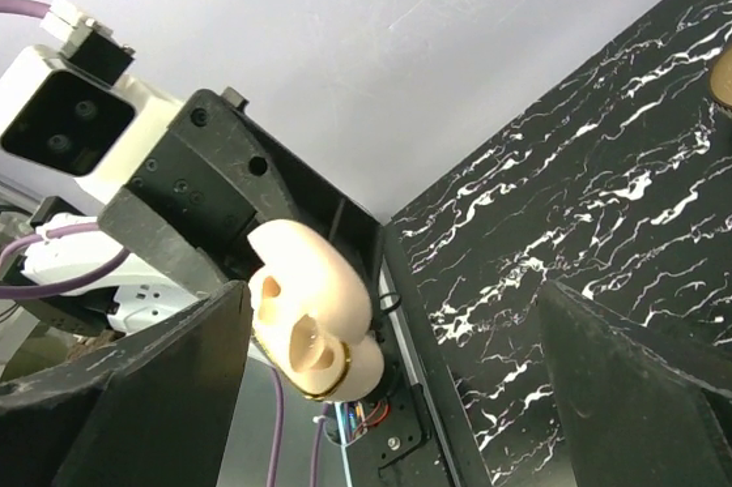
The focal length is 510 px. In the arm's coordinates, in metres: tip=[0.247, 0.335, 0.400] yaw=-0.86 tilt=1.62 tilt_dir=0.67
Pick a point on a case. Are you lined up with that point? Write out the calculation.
Case: at (310, 317)
Where the gripper would land if lowered vertically: below the image
Error right in the image ~ -0.021 m
Error up in the image ~ -0.008 m, after correcting for the viewing angle (in raw pixels, the point is above the landing spot)
Image right, in the arm's axes = (cos(yaw), sin(yaw)) = (cos(-0.86), sin(-0.86)) = (0.652, -0.758)
Image up, in the arm's axes = (-sin(yaw), cos(yaw)) = (0.758, 0.652)
Move = error right * image right + error up * image up = -0.021 * (0.652, -0.758) + (-0.008) * (0.758, 0.652) = (-0.020, 0.011) m
Target = tip + move = (0.247, 0.335) + (-0.020, 0.011) = (0.227, 0.346) m
Length of the move = sqrt((-0.020)**2 + 0.011**2) = 0.023 m
Lined up (within 0.02 m)? 0.023 >= 0.02, so no
